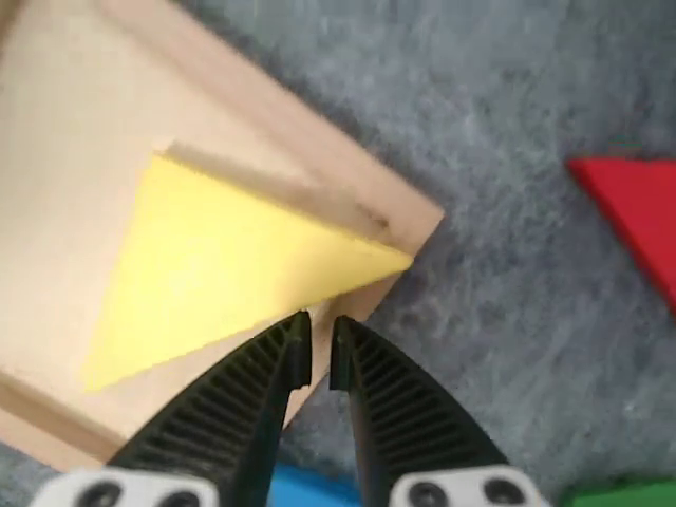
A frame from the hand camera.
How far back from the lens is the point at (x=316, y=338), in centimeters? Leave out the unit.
13.6
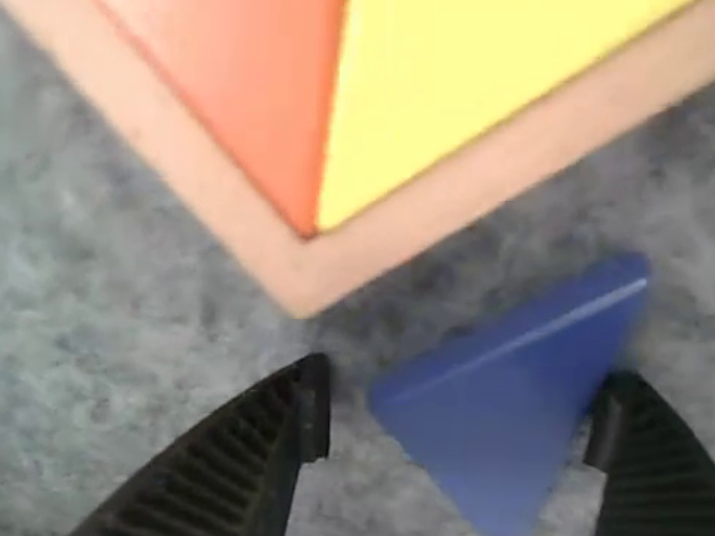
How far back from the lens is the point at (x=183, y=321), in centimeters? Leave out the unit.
11.4
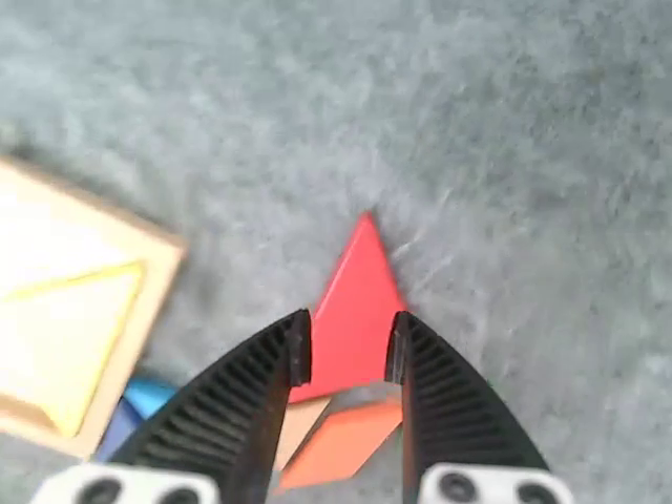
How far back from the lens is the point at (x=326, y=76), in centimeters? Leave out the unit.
15.7
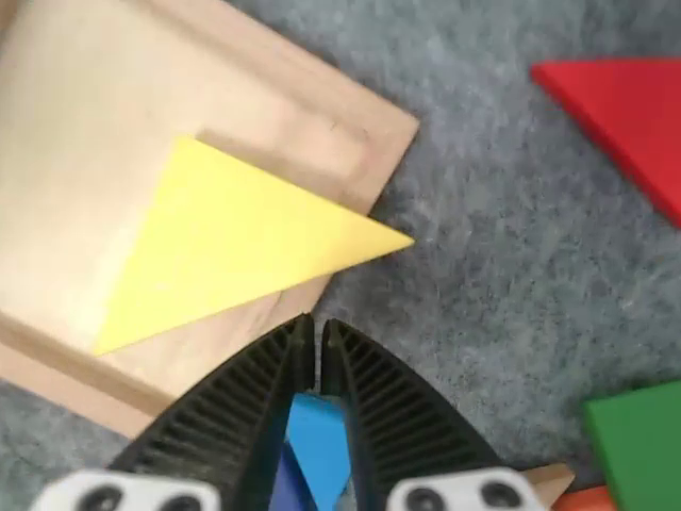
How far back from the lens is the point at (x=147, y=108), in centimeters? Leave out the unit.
13.8
